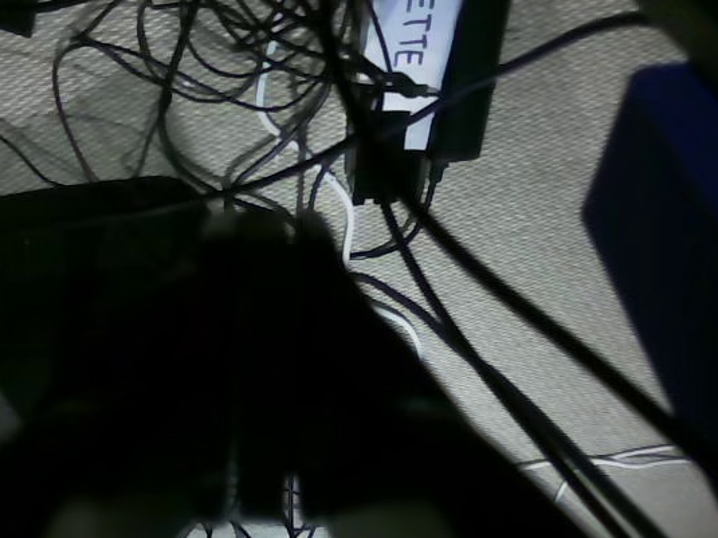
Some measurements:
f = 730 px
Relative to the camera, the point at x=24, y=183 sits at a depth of forty-seven centimetres.
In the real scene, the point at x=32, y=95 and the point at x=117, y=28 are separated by seven centimetres, point to point.
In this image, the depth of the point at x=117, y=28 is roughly forty-three centimetres.
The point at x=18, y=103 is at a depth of forty-five centimetres.
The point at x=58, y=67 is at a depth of forty-four centimetres.
